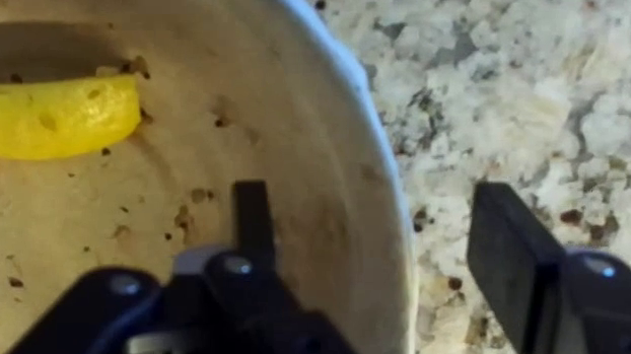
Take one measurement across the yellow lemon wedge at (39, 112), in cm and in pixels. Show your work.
Physical size ≈ 2.2 cm
Edge pixels: (38, 84), (42, 160)
Size in pixels = √((42 − 38)² + (160 − 84)²) = 76 px
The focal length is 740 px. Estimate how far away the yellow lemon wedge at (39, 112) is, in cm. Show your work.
Depth = focal length × physical size / size in pixels = 740 × 2.2 / 76 = 21.4 cm
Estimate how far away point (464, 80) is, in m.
0.224
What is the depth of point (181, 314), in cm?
12.0
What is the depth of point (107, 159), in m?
0.223
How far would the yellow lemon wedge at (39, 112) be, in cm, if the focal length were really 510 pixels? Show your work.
Depth = focal length × physical size / size in pixels = 510 × 2.2 / 76 = 14.8 cm
